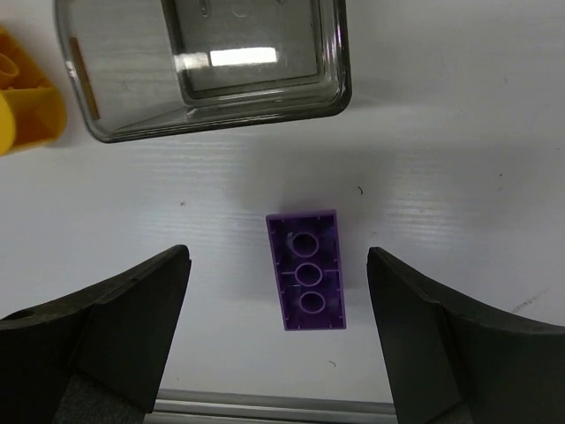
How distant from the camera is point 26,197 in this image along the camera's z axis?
0.624 ft

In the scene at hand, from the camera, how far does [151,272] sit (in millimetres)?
111

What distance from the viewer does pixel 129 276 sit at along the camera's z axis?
0.107 meters

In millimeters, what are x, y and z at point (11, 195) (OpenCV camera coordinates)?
(-155, -8, 191)

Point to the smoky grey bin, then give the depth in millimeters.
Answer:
(341, 71), 91 millimeters

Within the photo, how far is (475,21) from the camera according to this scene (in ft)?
0.449

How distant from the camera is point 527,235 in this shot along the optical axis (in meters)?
0.167

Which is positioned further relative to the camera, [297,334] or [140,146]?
[297,334]

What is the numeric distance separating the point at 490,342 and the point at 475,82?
0.124 m

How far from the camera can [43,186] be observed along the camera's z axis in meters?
0.186

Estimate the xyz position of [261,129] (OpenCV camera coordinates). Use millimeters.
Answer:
(-13, -37, 162)

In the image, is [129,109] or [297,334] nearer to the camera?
[129,109]

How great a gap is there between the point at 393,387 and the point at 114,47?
179 millimetres

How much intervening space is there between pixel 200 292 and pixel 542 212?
181 millimetres

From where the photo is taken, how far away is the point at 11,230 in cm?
19.9

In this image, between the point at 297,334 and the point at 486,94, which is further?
the point at 297,334

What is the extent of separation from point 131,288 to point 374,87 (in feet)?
0.403

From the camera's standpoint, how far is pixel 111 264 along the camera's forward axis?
200mm
